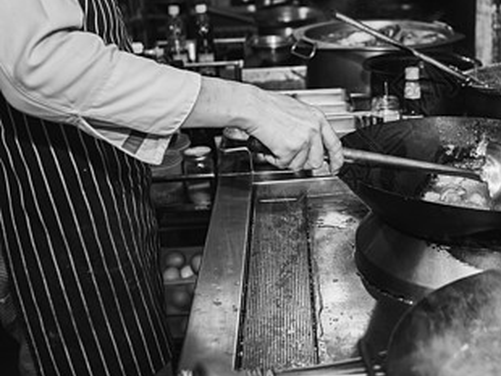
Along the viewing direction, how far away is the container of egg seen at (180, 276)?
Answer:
2.30 m
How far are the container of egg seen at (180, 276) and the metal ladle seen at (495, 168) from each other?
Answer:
0.95 m
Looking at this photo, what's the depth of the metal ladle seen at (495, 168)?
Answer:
1.55 m
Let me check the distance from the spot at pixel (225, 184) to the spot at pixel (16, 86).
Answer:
0.53 m
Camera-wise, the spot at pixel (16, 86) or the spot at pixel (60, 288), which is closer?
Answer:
the spot at pixel (16, 86)
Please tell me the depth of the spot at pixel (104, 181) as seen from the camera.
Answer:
1.58 m
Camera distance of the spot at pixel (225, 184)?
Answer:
1.79 m
